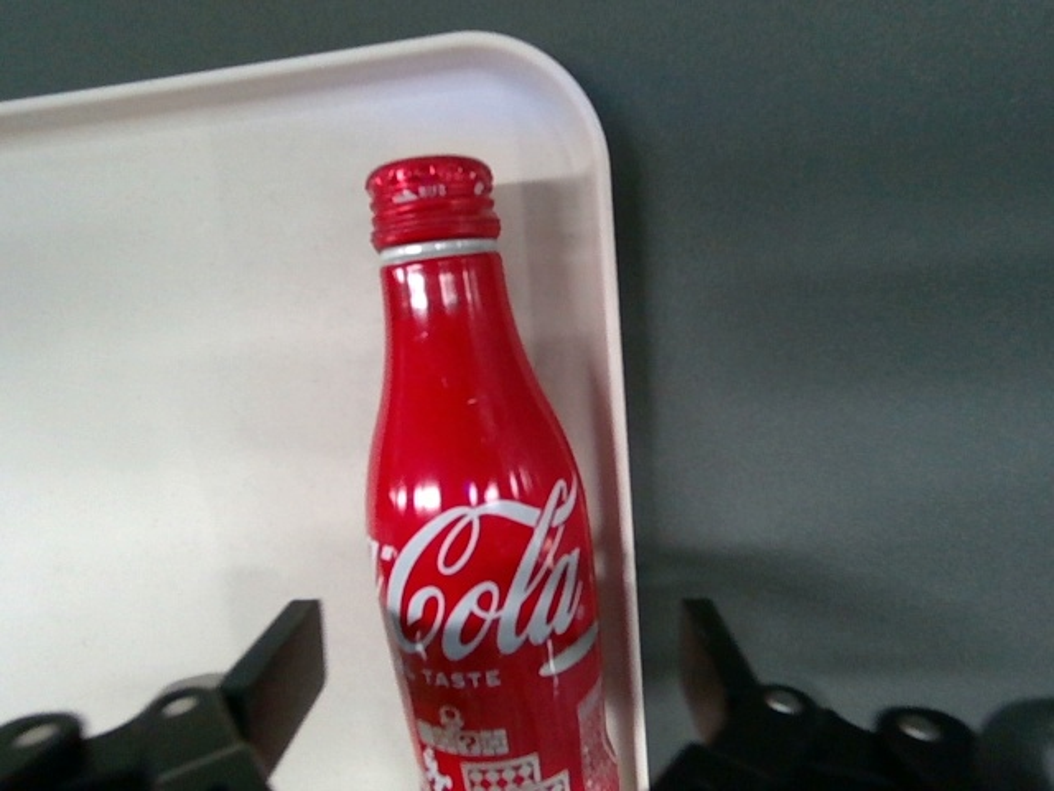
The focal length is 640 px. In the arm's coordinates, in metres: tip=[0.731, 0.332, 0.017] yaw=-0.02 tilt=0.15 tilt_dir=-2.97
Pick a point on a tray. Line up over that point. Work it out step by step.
Tray: at (198, 330)
Going straight down, the gripper lands at: (494, 614)
Error right in the image ≈ -0.093 m
Error up in the image ≈ 0.068 m
Image right, in the arm's axes = (cos(yaw), sin(yaw)) = (cos(-0.02), sin(-0.02)) = (1.000, -0.020)
Image up, in the arm's axes = (-sin(yaw), cos(yaw)) = (0.020, 1.000)
Move = error right × image right + error up × image up = -0.093 × (1.000, -0.020) + 0.068 × (0.020, 1.000) = (-0.092, 0.070) m
Target = tip + move = (0.731, 0.332) + (-0.092, 0.070) = (0.639, 0.402) m
Length of the move = √((-0.092)² + 0.070²) = 0.116 m
Lined up before the move (within 0.02 m)? 0.116 ≥ 0.02, so no
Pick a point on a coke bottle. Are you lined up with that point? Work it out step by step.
Coke bottle: at (478, 544)
Going straight down, the gripper lands at: (494, 614)
Error right in the image ≈ 0.000 m
Error up in the image ≈ 0.025 m
Image right, in the arm's axes = (cos(yaw), sin(yaw)) = (cos(-0.02), sin(-0.02)) = (1.000, -0.020)
Image up, in the arm's axes = (-sin(yaw), cos(yaw)) = (0.020, 1.000)
Move = error right × image right + error up × image up = 0.000 × (1.000, -0.020) + 0.025 × (0.020, 1.000) = (0.001, 0.025) m
Target = tip + move = (0.731, 0.332) + (0.001, 0.025) = (0.732, 0.357) m
Length of the move = √(0.001² + 0.025²) = 0.025 m
Lined up (within 0.02 m)? 0.025 ≥ 0.02, so no
